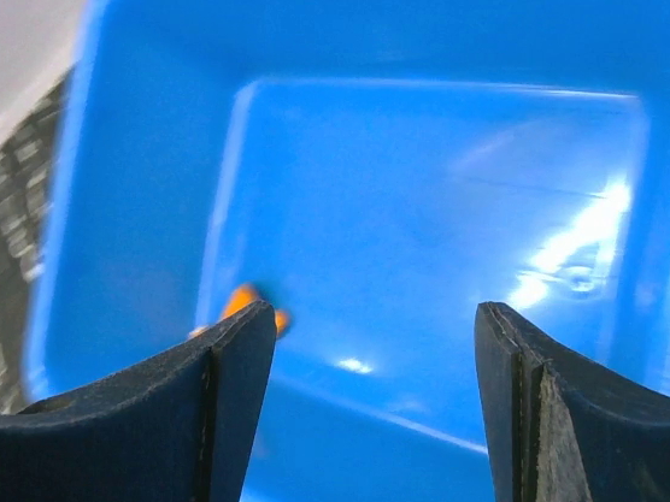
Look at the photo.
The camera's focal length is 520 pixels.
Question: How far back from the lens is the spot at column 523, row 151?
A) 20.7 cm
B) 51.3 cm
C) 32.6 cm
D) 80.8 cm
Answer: C

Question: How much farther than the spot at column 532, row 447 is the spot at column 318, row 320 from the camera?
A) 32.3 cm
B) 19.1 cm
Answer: A

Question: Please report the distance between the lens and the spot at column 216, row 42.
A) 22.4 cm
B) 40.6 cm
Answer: B

